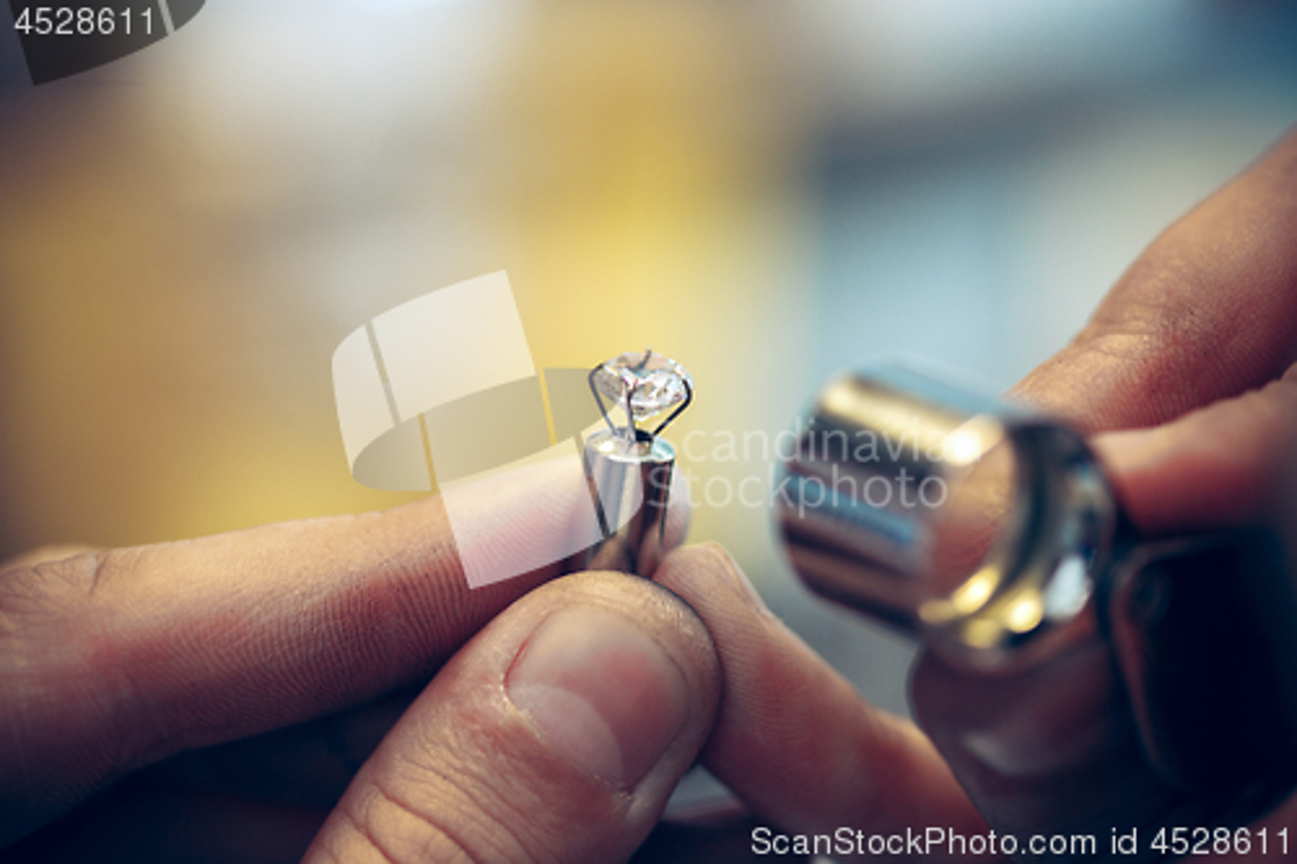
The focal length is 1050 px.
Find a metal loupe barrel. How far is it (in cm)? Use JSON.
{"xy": [948, 515], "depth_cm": 7.4}
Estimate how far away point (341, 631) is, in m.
0.111
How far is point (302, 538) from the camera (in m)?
0.114
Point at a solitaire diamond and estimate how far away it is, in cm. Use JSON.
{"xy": [644, 382], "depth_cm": 9.1}
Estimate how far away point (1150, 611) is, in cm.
7.5
